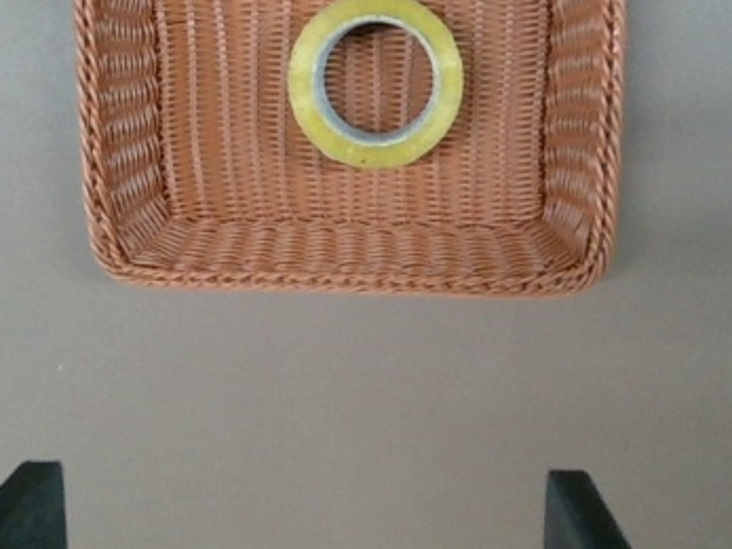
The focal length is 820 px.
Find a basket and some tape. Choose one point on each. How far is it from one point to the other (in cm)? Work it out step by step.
Basket: pixel (129, 89), depth ≈ 55.5 cm
Tape: pixel (376, 81), depth ≈ 56.3 cm
Difference in the image plane ≈ 16.8 cm
Depth difference = 56.3 - 55.5 = 0.8 cm
Total distance = √(difference in the image plane² + depth difference²) = √(16.8² + 0.8²) = 16.8 cm
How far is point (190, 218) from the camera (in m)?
0.587
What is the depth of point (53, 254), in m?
0.591
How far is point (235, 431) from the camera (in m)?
0.605
